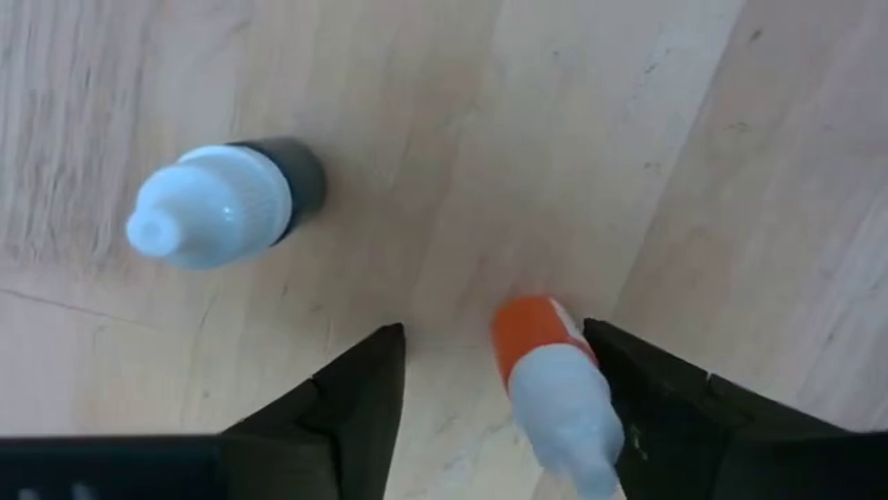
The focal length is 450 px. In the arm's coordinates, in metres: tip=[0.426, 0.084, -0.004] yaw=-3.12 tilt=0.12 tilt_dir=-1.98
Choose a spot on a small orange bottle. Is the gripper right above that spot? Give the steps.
Small orange bottle: at (534, 346)
Going straight down, the gripper lands at: (489, 333)
Offset right in the picture ≈ 0.005 m
Offset up in the picture ≈ 0.009 m (measured parallel to the ground, though from here the point appears below the landing spot)
Picture right, in the arm's axes = (cos(yaw), sin(yaw)) = (cos(-3.12), sin(-3.12)) = (-1.000, -0.022)
Picture up, in the arm's axes = (-sin(yaw), cos(yaw)) = (0.022, -1.000)
Move = offset right · picture right + offset up · picture up = 0.005 · (-1.000, -0.022) + 0.009 · (0.022, -1.000) = (-0.005, -0.009) m
Target = tip + move = (0.426, 0.084) + (-0.005, -0.009) = (0.421, 0.075) m
Length of the move = √((-0.005)² + (-0.009)²) = 0.010 m
Lined up (within 0.02 m)? 0.010 < 0.02, so yes
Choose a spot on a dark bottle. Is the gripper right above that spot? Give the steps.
Dark bottle: at (228, 209)
Going straight down, the gripper lands at: (489, 333)
Offset right in the picture ≈ -0.041 m
Offset up in the picture ≈ 0.036 m
Picture right, in the arm's axes = (cos(yaw), sin(yaw)) = (cos(-3.12), sin(-3.12)) = (-1.000, -0.022)
Picture up, in the arm's axes = (-sin(yaw), cos(yaw)) = (0.022, -1.000)
Move = offset right · picture right + offset up · picture up = -0.041 · (-1.000, -0.022) + 0.036 · (0.022, -1.000) = (0.042, -0.035) m
Target = tip + move = (0.426, 0.084) + (0.042, -0.035) = (0.468, 0.049) m
Length of the move = √(0.042² + (-0.035)²) = 0.055 m
Lined up (within 0.02 m)? 0.055 ≥ 0.02, so no
